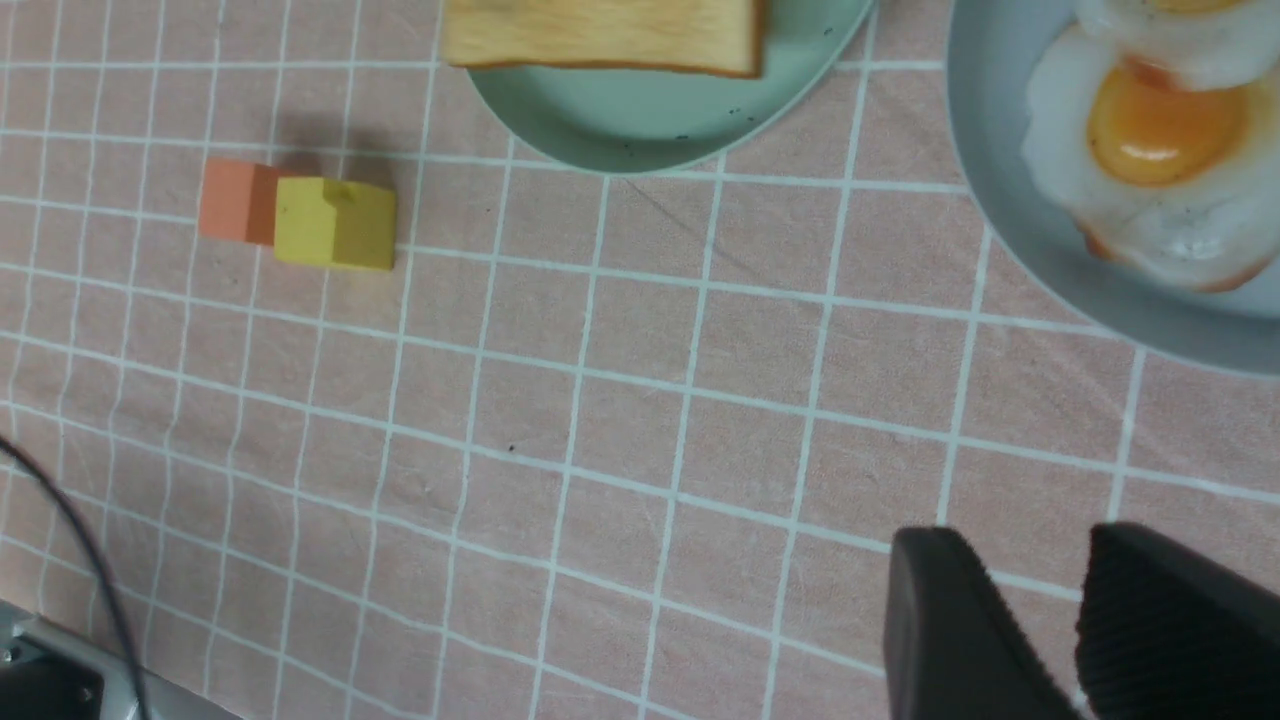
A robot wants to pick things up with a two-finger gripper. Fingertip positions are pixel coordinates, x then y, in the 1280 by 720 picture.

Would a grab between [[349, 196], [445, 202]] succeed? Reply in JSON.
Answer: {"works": false, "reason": "finger_hits_object"}

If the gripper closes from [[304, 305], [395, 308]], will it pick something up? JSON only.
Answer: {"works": false, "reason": "misses"}

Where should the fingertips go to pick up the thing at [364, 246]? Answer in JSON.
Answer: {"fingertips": [[312, 294], [399, 161]]}

